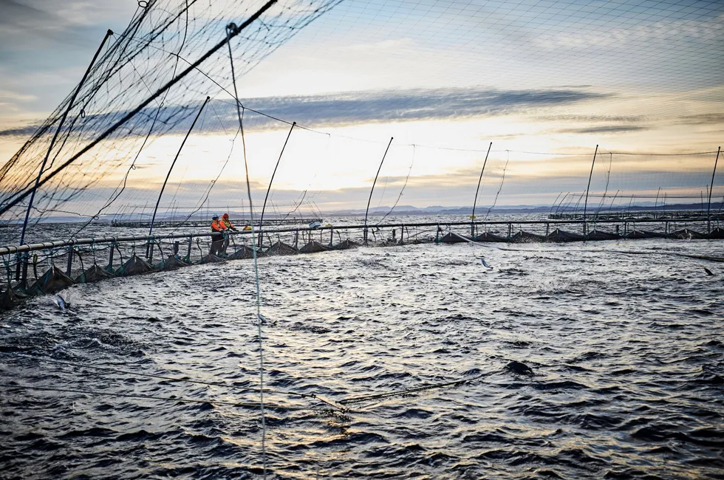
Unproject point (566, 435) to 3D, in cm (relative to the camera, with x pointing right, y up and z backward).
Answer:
(177, -169, -427)

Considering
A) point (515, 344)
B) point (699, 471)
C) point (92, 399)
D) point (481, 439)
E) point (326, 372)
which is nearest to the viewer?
point (699, 471)

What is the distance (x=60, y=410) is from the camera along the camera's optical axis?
4809 mm

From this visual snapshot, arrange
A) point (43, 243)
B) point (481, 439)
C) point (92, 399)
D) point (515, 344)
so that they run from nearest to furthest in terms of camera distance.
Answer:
point (481, 439) → point (92, 399) → point (515, 344) → point (43, 243)

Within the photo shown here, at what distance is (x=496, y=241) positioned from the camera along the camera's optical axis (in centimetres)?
3109

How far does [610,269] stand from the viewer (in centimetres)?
1656

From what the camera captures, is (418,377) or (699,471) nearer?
(699,471)

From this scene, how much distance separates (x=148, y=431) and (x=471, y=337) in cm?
493

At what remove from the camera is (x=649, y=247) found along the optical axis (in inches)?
1024

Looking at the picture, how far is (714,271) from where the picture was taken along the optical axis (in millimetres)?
15133

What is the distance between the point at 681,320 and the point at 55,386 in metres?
9.53

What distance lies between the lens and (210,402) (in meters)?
5.09

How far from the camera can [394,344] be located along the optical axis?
7.36 meters

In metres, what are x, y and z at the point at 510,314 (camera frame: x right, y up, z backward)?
(2.83, -1.43, -9.44)

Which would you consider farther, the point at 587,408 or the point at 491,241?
the point at 491,241

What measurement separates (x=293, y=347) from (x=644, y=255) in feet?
62.4

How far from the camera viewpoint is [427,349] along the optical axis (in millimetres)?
7051

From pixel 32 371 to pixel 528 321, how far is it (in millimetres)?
7520

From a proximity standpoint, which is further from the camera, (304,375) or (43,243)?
(43,243)

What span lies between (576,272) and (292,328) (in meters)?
11.1

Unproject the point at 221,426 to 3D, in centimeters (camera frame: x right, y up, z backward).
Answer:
(-129, -171, -453)

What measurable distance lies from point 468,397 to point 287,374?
86.5 inches

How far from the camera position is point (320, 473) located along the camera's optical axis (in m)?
3.71
